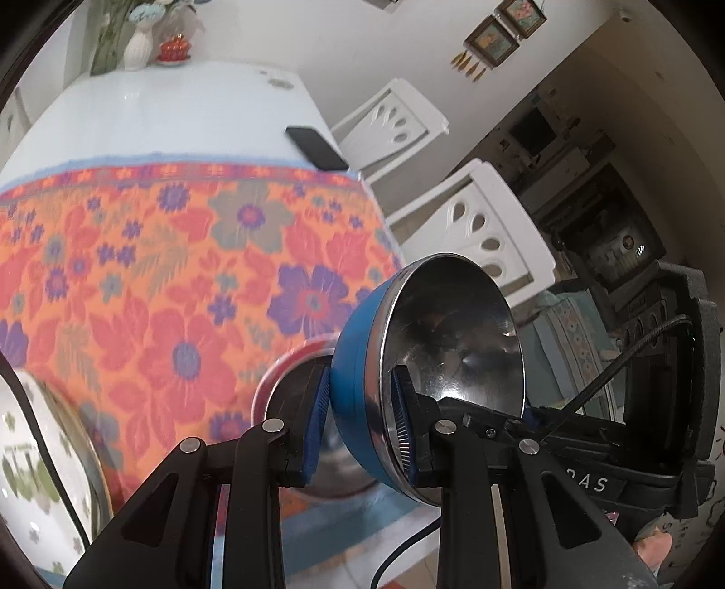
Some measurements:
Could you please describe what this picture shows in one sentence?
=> A black gripper holds a blue bowl with a shiny metal inside above another bowl on a table with a floral orange cloth, with chairs alongside.
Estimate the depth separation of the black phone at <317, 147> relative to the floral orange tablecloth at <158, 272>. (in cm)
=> 24.7
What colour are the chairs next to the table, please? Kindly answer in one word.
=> White
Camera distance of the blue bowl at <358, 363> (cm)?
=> 10.3
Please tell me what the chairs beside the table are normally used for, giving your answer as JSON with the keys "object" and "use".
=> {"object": "chair", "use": "sitting"}
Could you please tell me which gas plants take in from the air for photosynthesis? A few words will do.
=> Carbon dioxide
